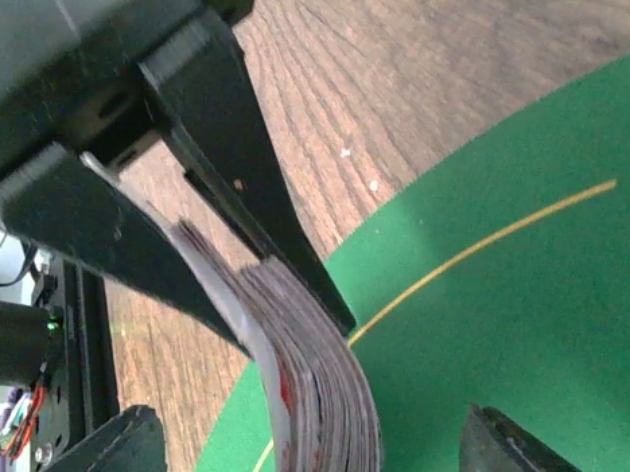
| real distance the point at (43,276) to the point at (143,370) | 19.4 cm |
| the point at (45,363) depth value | 38.0 cm |
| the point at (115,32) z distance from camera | 9.5 cm |
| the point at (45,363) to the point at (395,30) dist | 33.4 cm |
